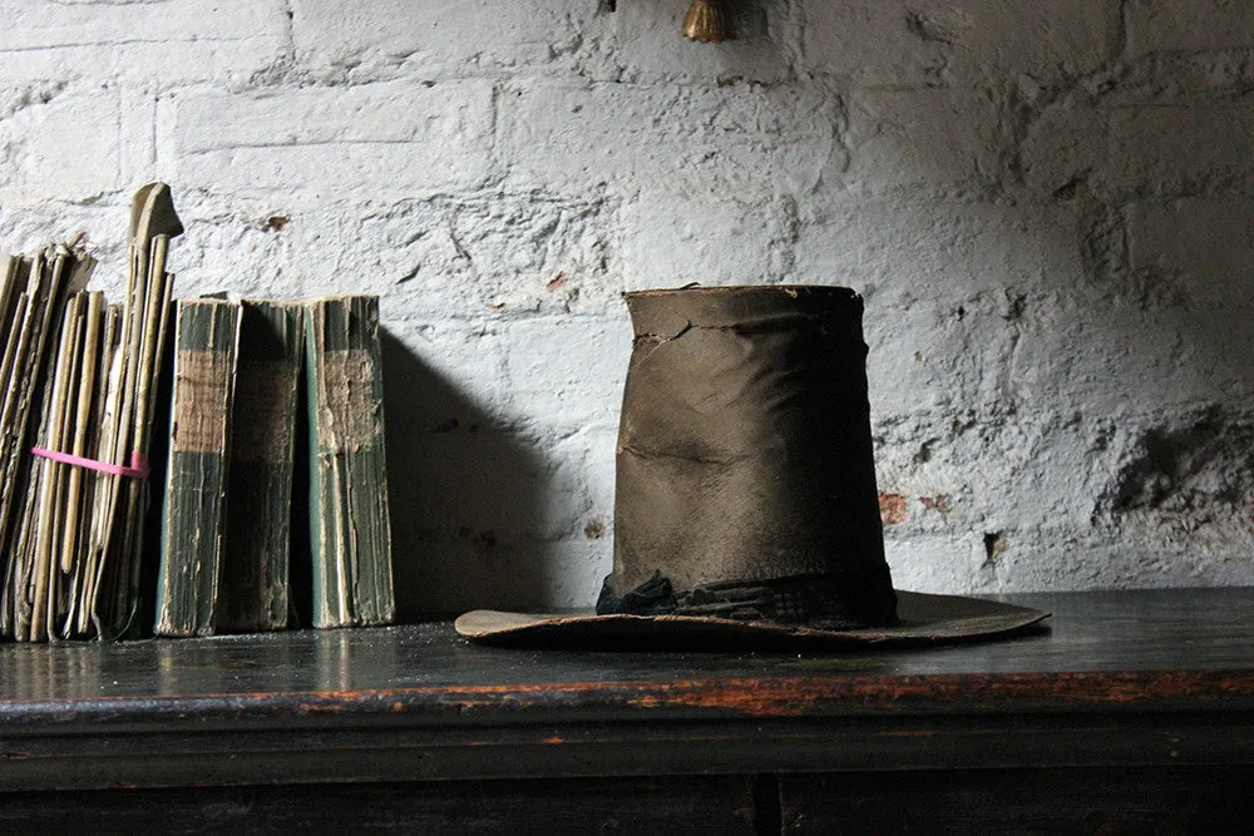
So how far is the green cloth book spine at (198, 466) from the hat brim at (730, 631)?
0.37 m

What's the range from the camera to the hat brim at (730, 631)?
1.11 m

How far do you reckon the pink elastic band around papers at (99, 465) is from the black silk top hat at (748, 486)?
0.41 m

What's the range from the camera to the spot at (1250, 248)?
1.44 m

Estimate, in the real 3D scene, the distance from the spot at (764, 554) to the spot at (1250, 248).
0.50 m

